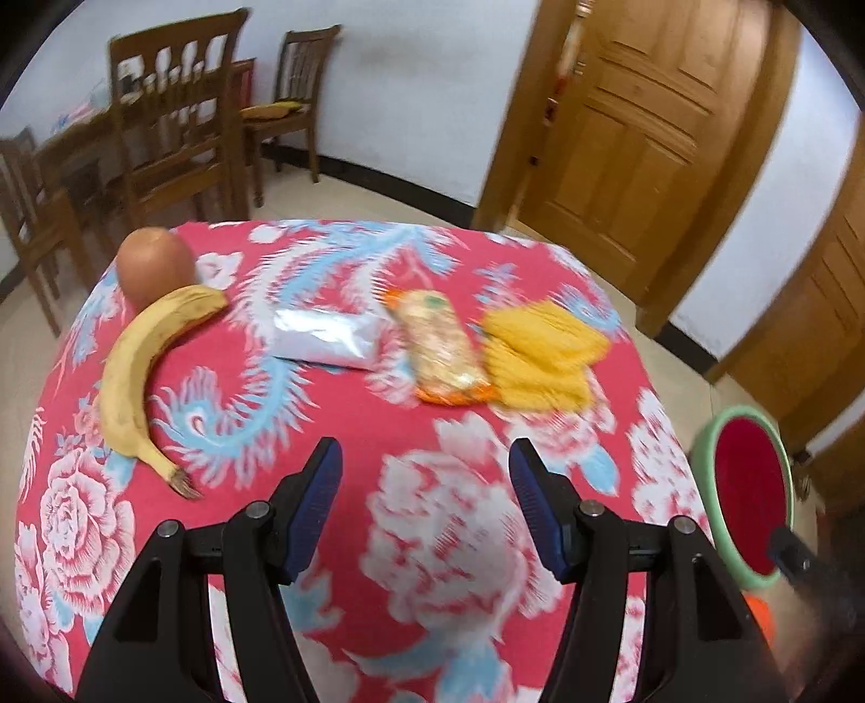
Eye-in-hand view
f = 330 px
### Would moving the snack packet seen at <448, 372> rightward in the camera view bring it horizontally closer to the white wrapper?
No

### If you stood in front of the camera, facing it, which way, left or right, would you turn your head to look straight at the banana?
Right

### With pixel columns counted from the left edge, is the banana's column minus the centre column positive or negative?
Negative

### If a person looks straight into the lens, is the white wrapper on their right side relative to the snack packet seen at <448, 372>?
Yes

